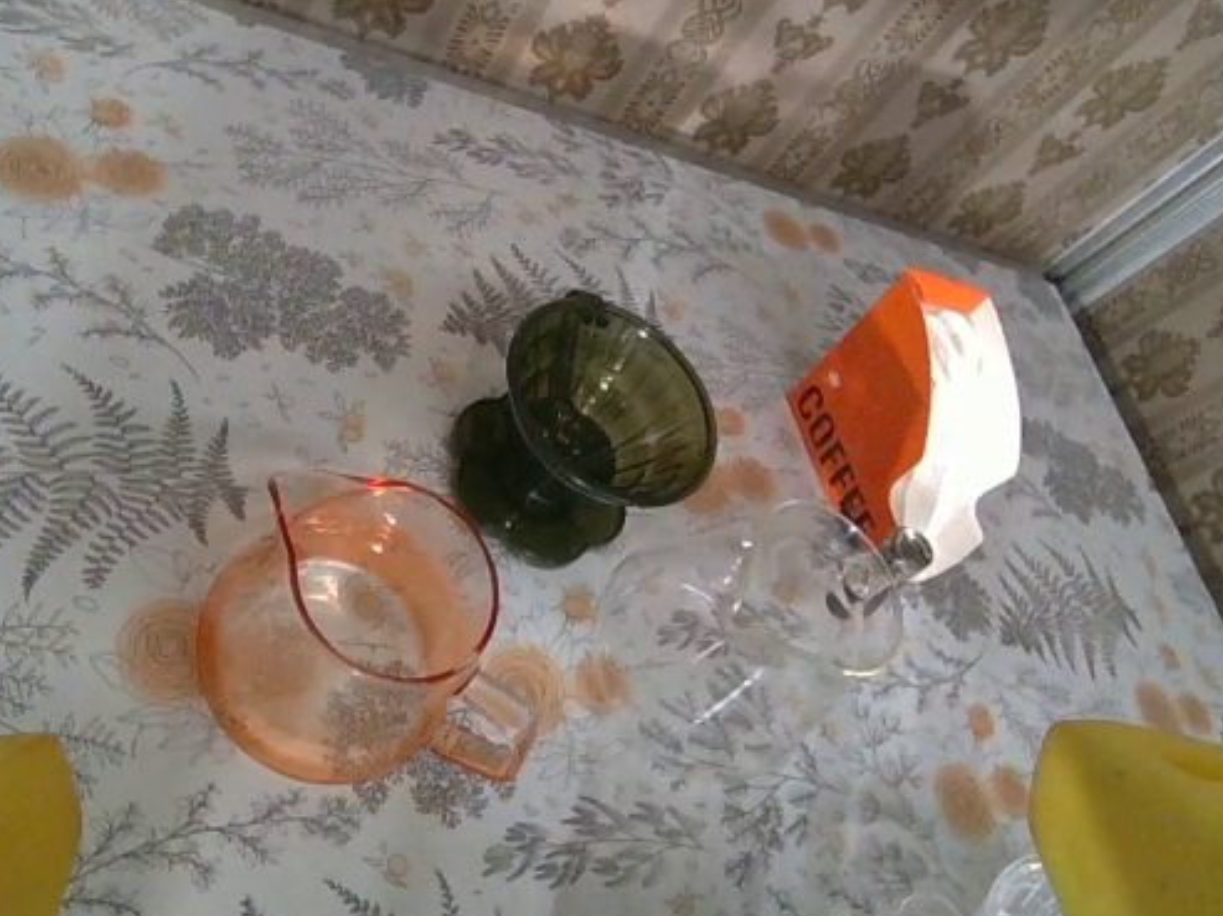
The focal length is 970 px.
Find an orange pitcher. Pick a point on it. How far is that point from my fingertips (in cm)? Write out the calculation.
Where the fingertips would meet: pixel (553, 772), depth ≈ 9.4 cm
Orange pitcher: pixel (291, 666), depth ≈ 36.7 cm
Forward = object depth - fingertip depth = 36.7 - 9.4 = 27.3 cm
Right of the fingertips ≈ -9.4 cm
Down from the fingertips ≈ 6.0 cm
Straight-line distance = sqrt(forward^2 + right^2 + down^2) = sqrt(27.3^2 + (-9.4)^2 + 6.0^2) = 29.5 cm
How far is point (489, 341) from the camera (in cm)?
52.1
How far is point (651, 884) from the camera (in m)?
0.404
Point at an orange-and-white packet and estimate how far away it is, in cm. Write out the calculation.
Position in the image: (909, 415)
Edge pixels: (844, 511), (1004, 341)
Apparent size = sqrt((1004 - 844)^2 + (511 - 341)^2) = 233 px
Real size ≈ 12.8 cm
Depth = focal length * real size / apparent size = 970 * 12.8 / 233 = 53.3 cm
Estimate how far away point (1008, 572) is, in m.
0.630
